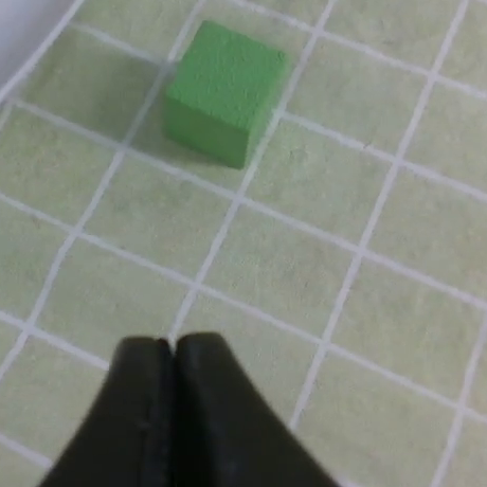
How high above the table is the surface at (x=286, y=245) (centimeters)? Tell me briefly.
It's 0.0 cm up.
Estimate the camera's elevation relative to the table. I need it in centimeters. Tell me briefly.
The camera is at 33.7 cm.
